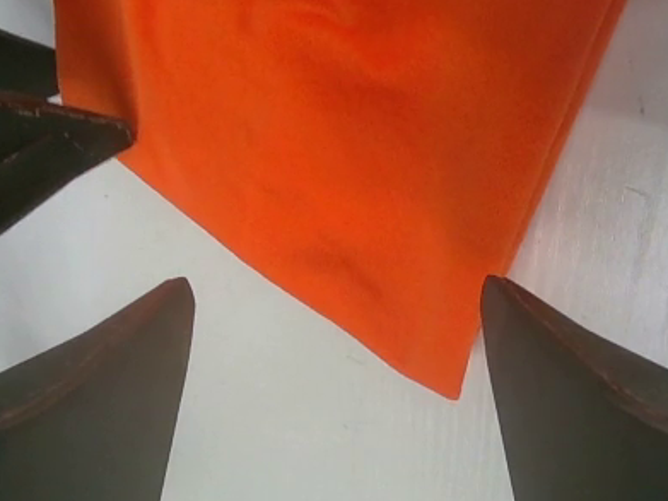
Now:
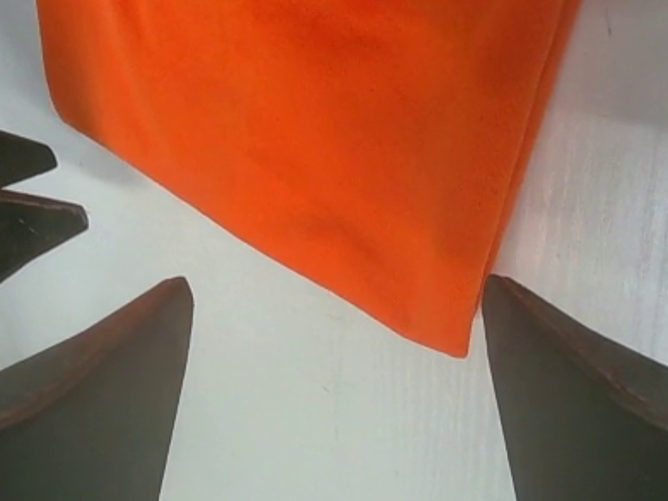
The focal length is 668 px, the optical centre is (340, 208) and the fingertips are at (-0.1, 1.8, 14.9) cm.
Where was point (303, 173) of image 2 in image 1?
[313, 210]
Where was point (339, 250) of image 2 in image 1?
[343, 285]
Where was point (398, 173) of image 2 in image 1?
[406, 214]
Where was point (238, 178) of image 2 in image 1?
[250, 210]
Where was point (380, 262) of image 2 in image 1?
[382, 299]
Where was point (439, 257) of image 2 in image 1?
[441, 293]
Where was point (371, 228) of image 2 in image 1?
[375, 265]
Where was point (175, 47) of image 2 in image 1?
[194, 76]
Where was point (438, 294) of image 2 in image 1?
[437, 331]
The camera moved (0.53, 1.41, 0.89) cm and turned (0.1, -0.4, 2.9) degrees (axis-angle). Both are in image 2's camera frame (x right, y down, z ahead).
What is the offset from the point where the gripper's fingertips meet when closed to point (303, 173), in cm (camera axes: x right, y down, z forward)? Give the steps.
Match in image 1: (313, 210)
Lens distortion: small
Corrected for the turn = (313, 210) rotated by (-0.1, 0.4, -2.9) degrees = (318, 212)
Parallax in y = 212 − 173 = 39 px
Pixels from centre = 212 − 208 = 4 px
Depth = (focal length × move down − pixels from centre × move ahead) ÷ parallax = (668 × 1.41 − 4 × 0.89) ÷ 39 = (941.88 − 3.56) ÷ 39 = 938.32 ÷ 39 = 24.1 cm
Right of the camera = (x − centre x) × depth ÷ focal length = (303 − 340) × 24.1 ÷ 668 = -1.3 cm
Down from the camera = (y − centre y) × depth ÷ focal length = (173 − 208) × 24.1 ÷ 668 = -1.3 cm
From the fingertips = (right, down, depth) − fingertips = (-1.3, -1.3, 24.1) − (-0.1, 1.8, 14.9) = (-1.2, -3.1, 9.2) cm
Between the fingers? no
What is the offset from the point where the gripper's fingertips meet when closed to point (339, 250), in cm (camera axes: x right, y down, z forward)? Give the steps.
Match in image 1: (343, 285)
Lens distortion: small
Corrected for the turn = (343, 285) rotated by (-0.1, 0.4, -2.9) degrees = (352, 286)
Parallax in y = 286 − 250 = 36 px
Pixels from centre = 286 − 208 = 78 px
Depth = (focal length × move down − pixels from centre × move ahead) ÷ parallax = (668 × 1.41 − 78 × 0.89) ÷ 36 = (941.88 − 69.42) ÷ 36 = 872.46 ÷ 36 = 24.2 cm
Right of the camera = (x − centre x) × depth ÷ focal length = (339 − 340) × 24.2 ÷ 668 = 0.0 cm
Down from the camera = (y − centre y) × depth ÷ focal length = (250 − 208) × 24.2 ÷ 668 = 1.5 cm
From the fingertips = (right, down, depth) − fingertips = (0.0, 1.5, 24.2) − (-0.1, 1.8, 14.9) = (0.1, -0.3, 9.3) cm
Between the fingers? no
